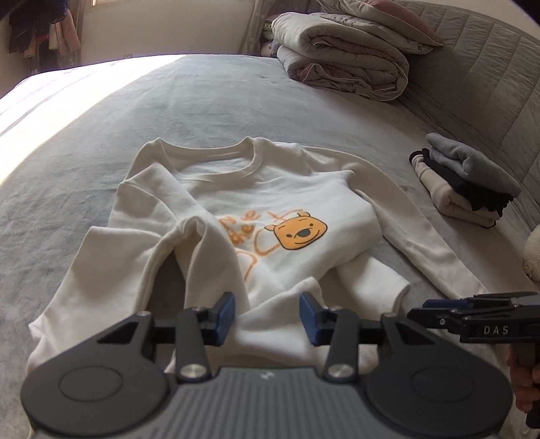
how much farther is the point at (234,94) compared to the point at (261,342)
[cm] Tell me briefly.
42.5 centimetres.
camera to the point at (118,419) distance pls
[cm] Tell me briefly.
3.8 centimetres.
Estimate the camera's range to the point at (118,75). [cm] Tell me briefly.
Close to 65.3 centimetres.
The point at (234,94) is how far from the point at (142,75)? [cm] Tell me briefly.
Around 39.3 centimetres, point to point.
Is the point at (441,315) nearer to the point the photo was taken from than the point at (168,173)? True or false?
True
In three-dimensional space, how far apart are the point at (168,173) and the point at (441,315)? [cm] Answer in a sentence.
That's roughly 31.7 centimetres.
